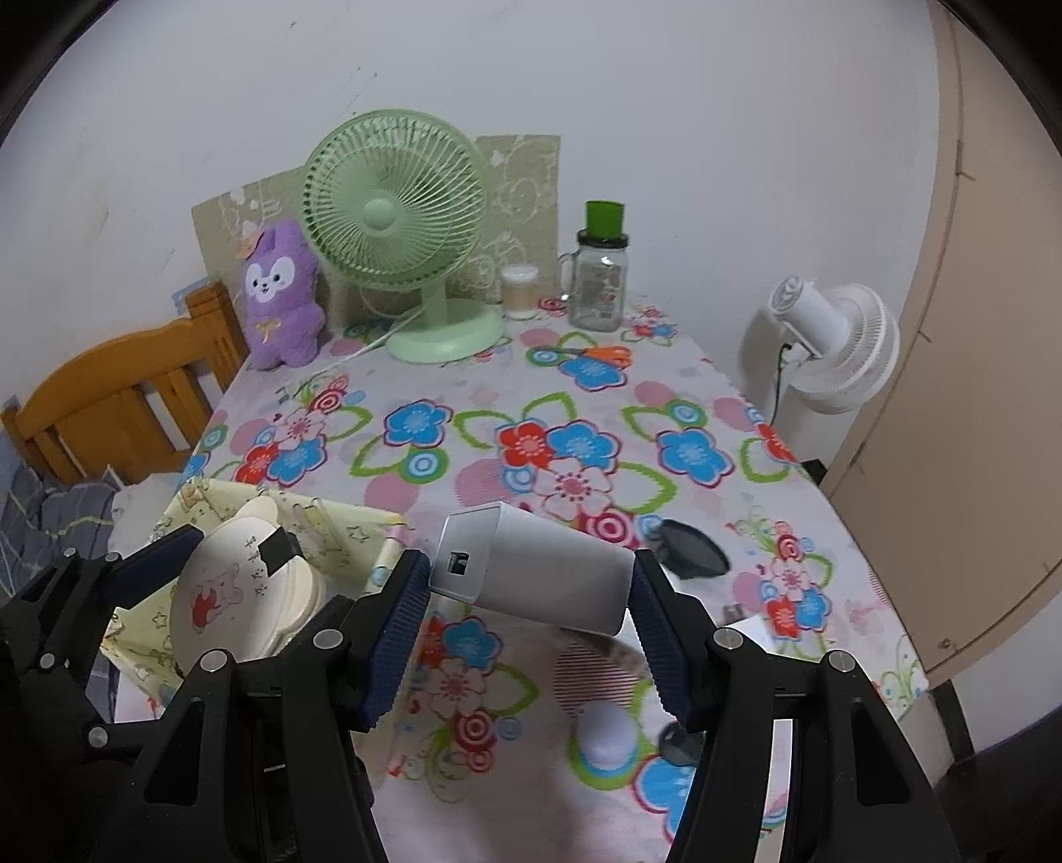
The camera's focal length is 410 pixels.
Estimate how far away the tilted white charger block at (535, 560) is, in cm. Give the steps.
Physical span ≈ 2.6 cm
Edges: (519, 617), (547, 520)
Span in the image = √((547 - 519)² + (617 - 520)²) = 101 px
Distance from the camera = focal length · physical span / span in the image = 410 · 2.6 / 101 = 10.6 cm
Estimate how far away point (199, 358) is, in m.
0.542
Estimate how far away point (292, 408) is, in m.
0.463
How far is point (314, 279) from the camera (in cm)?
50.7
